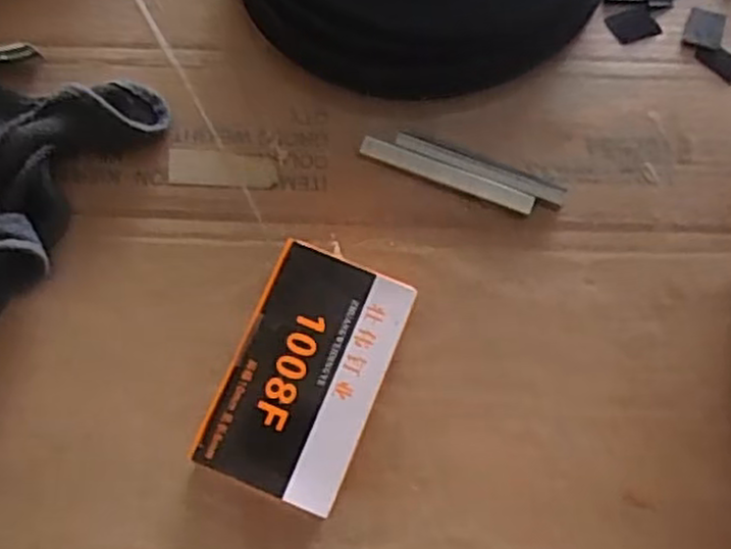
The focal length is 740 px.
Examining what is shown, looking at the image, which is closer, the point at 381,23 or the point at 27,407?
the point at 27,407

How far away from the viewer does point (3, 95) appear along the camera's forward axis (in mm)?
371

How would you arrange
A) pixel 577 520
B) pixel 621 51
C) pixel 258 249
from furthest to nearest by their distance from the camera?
pixel 621 51, pixel 258 249, pixel 577 520

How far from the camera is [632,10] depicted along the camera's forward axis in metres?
0.406

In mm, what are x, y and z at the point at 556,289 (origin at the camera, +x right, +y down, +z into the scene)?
(92, 7, 358)

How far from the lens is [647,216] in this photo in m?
0.372

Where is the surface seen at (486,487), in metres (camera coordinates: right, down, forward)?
(0.054, 0.095, 0.332)

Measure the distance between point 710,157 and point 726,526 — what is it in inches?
7.11

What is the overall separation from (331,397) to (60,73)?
0.725ft

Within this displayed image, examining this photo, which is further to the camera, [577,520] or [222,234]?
[222,234]

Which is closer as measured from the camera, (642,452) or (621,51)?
(642,452)

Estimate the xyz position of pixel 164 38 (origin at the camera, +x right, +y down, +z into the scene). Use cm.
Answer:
(-10.5, -12.4, 38.9)

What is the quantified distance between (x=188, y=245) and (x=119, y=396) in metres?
0.077

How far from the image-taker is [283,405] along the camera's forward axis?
1.002 feet

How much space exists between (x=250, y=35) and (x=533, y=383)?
0.233 meters

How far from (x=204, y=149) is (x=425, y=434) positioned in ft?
0.577

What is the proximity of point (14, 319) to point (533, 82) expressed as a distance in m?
0.282

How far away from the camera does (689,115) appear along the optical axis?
0.386m

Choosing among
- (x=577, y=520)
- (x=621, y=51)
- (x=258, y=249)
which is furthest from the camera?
(x=621, y=51)

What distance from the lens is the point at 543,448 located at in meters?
0.335

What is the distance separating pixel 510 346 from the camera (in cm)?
34.9

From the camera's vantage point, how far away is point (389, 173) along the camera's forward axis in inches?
14.40

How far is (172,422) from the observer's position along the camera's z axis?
1.082ft
